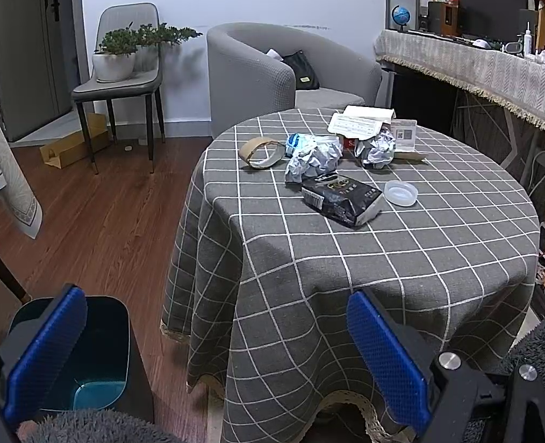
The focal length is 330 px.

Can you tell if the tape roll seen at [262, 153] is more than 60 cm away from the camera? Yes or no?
No
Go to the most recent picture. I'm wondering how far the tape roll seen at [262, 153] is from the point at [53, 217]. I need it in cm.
112.6 cm
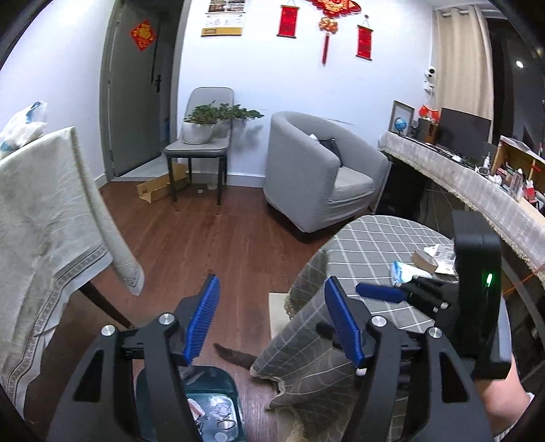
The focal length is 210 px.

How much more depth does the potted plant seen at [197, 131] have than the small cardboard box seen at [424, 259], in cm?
84.0 cm
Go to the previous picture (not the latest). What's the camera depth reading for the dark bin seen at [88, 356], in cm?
58.3 cm
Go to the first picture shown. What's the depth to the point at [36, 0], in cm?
164.3 cm
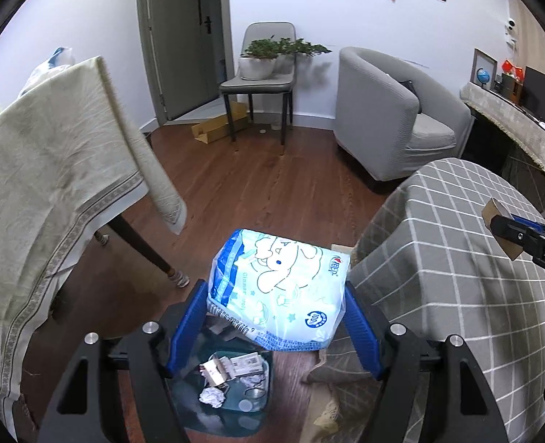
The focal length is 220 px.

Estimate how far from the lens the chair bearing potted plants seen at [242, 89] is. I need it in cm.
104.4 cm
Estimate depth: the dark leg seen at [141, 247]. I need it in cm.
53.4 cm
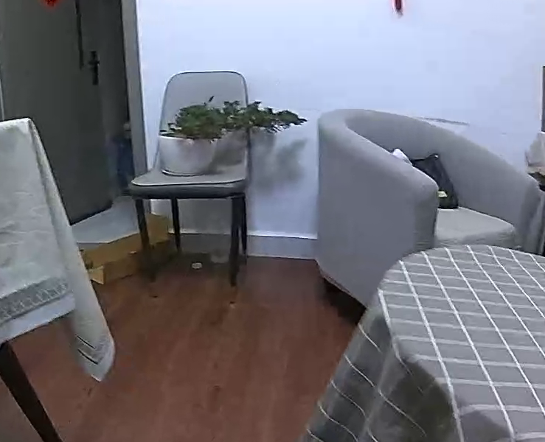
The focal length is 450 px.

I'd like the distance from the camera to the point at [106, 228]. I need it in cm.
247.7 cm
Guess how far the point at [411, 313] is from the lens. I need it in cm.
44.8 cm
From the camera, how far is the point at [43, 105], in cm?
234.9 cm
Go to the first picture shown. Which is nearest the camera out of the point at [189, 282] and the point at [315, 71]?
The point at [189, 282]
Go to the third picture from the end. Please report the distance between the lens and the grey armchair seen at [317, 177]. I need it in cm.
94.2 cm
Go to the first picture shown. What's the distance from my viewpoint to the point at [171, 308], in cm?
57.1 cm
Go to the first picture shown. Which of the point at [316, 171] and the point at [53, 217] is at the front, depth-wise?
The point at [316, 171]
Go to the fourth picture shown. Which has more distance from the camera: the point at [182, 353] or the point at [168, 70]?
The point at [168, 70]
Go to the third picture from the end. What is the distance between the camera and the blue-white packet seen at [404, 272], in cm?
28.7 cm
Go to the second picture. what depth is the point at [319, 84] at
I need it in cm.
130.4 cm
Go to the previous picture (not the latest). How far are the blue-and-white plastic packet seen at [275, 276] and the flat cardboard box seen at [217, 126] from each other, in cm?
162.5 cm
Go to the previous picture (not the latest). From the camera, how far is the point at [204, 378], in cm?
49.1 cm
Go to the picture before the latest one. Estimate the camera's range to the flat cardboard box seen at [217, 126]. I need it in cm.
151.0 cm
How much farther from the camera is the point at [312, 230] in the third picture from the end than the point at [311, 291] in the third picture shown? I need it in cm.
100.3 cm
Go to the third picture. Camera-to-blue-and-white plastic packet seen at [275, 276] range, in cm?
11.3 cm
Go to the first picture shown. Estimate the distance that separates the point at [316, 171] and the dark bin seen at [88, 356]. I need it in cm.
59.7 cm
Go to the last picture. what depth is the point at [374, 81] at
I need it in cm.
181.2 cm
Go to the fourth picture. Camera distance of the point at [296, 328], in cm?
144.9 cm
